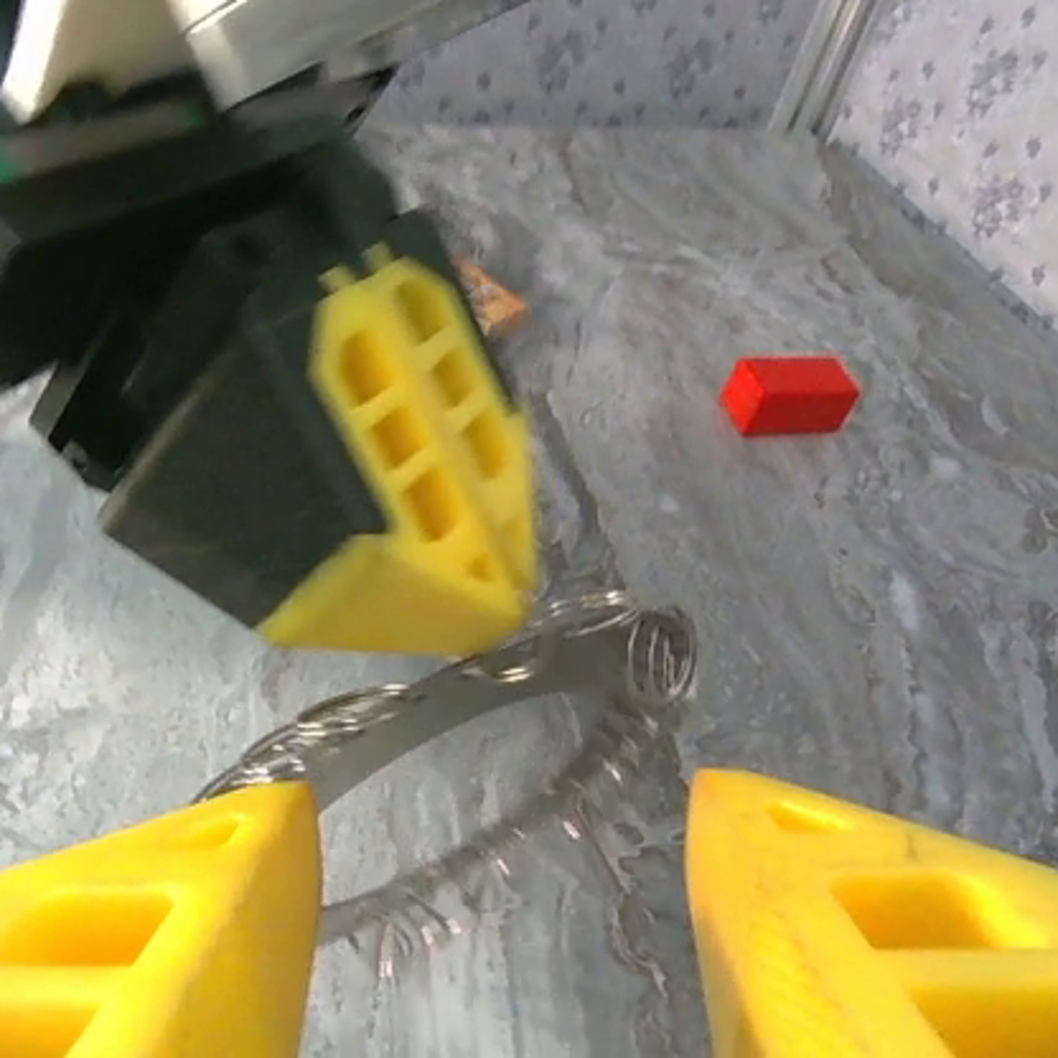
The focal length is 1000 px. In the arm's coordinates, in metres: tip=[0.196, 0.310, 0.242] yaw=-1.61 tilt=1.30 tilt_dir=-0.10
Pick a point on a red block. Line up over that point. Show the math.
Red block: at (771, 395)
Where the gripper would land: below the image
Gap right in the image ≈ 0.180 m
Gap up in the image ≈ 0.339 m
Image right, in the arm's axes = (cos(yaw), sin(yaw)) = (cos(-1.61), sin(-1.61)) = (-0.039, -0.999)
Image up, in the arm's axes = (-sin(yaw), cos(yaw)) = (0.999, -0.039)
Move = gap right * image right + gap up * image up = 0.180 * (-0.039, -0.999) + 0.339 * (0.999, -0.039) = (0.332, -0.193) m
New position = tip + move = (0.196, 0.310) + (0.332, -0.193) = (0.528, 0.117) m
Distance to move = sqrt(0.332^2 + (-0.193)^2) = 0.384 m
Lined up to begin with (within 0.02 m)? 0.384 >= 0.02, so no
